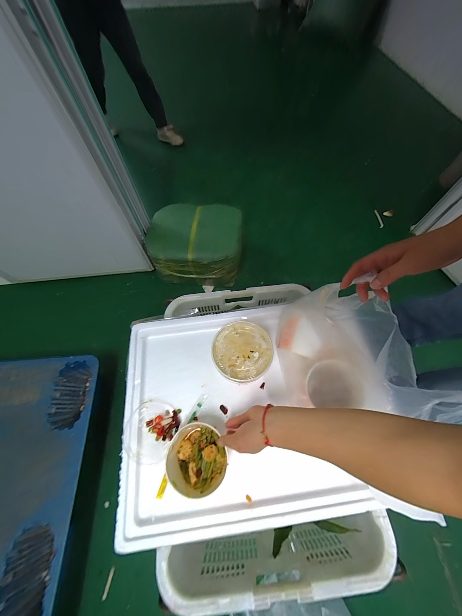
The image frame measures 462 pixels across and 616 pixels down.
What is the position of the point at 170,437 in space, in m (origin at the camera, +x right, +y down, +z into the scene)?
(-0.138, 0.296, 0.491)

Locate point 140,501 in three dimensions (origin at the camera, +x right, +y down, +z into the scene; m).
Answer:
(-0.182, 0.392, 0.434)

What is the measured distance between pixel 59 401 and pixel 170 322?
60.0cm

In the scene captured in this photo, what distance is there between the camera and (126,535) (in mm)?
400

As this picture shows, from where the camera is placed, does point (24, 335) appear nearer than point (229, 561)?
No

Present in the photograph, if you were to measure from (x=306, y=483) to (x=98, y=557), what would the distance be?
77.9cm

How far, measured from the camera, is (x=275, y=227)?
1329mm

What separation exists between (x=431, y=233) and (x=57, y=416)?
44.64 inches

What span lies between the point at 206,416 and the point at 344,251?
1.306 m

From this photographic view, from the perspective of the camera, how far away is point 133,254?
108.8cm

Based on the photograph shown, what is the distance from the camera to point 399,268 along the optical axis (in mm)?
292

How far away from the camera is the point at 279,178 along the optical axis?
1670 mm

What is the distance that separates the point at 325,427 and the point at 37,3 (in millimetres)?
985

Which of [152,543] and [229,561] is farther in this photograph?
[229,561]

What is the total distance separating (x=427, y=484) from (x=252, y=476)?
0.379 m

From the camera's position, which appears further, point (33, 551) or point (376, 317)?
point (33, 551)

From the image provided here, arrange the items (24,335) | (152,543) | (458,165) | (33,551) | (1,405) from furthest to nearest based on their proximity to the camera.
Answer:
(458,165)
(24,335)
(1,405)
(33,551)
(152,543)

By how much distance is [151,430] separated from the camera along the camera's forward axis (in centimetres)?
48.4

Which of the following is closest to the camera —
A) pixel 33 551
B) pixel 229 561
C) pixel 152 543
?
pixel 152 543

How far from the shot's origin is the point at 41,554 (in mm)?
666

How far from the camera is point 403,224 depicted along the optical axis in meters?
1.355

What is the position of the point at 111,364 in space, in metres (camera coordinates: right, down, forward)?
(-0.540, 0.254, 0.974)

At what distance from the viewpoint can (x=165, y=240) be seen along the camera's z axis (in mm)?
1029
